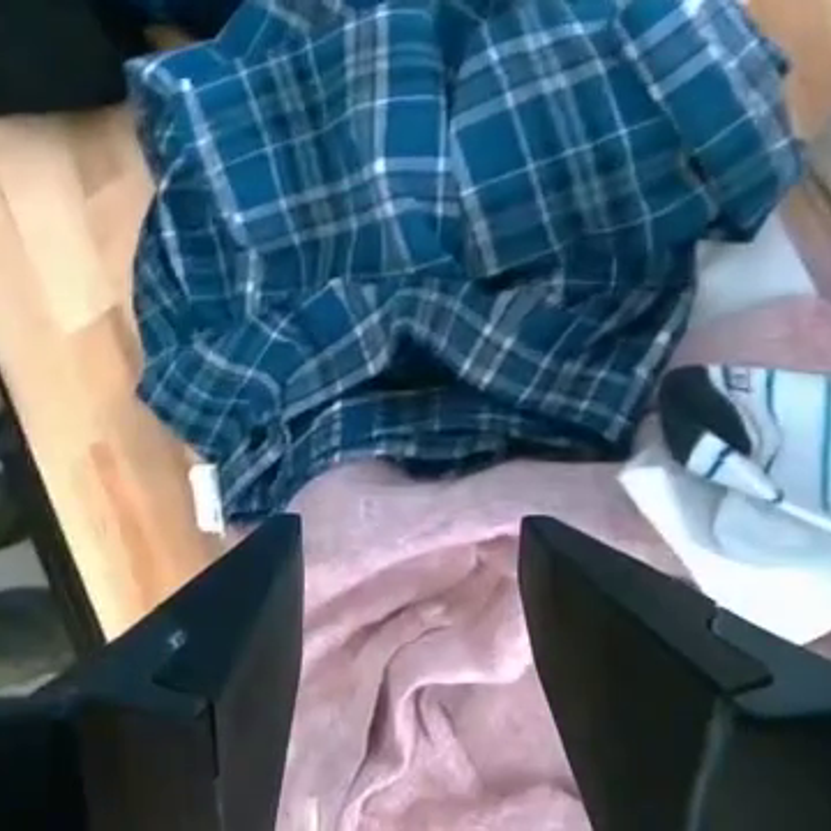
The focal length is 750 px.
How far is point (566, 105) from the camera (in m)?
0.300
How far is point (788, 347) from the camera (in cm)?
30.1
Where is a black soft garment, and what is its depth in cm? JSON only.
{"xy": [26, 56], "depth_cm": 43.0}
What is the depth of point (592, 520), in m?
0.281
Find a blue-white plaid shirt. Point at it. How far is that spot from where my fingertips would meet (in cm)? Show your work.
Where the fingertips would meet: pixel (430, 544), depth ≈ 10.9 cm
Blue-white plaid shirt: pixel (451, 169), depth ≈ 32.1 cm
Forward = object depth - fingertip depth = 32.1 - 10.9 = 21.2 cm
Right of the fingertips ≈ 3.0 cm
Down from the fingertips ≈ -12.4 cm
Distance = √(forward² + right² + down²) = √(21.2² + 3.0² + (-12.4)²) = 24.7 cm
